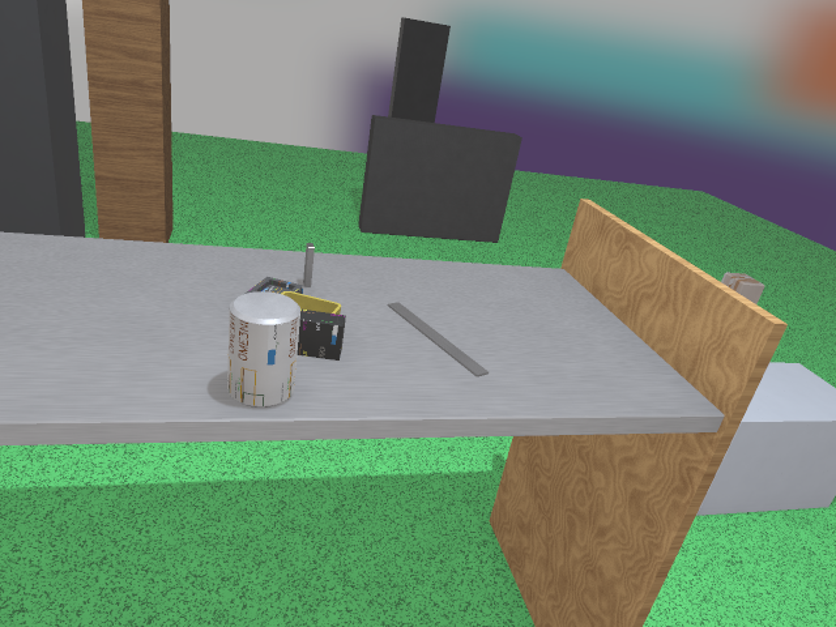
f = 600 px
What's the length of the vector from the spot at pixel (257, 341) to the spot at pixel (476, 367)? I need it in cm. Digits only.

31.1

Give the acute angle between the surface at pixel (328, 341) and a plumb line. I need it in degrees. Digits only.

0

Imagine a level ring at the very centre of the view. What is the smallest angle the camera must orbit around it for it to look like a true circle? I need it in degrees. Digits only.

64

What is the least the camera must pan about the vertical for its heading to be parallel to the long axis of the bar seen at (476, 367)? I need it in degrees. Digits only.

40

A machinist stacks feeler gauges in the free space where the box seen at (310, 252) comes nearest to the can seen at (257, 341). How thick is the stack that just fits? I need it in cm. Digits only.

25.9

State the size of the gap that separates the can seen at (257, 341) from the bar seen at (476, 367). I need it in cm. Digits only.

23.1

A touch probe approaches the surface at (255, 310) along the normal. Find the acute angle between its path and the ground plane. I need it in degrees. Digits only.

89

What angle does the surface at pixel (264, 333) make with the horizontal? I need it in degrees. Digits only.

90

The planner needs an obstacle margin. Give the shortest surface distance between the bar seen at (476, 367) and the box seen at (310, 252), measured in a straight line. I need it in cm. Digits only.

12.7

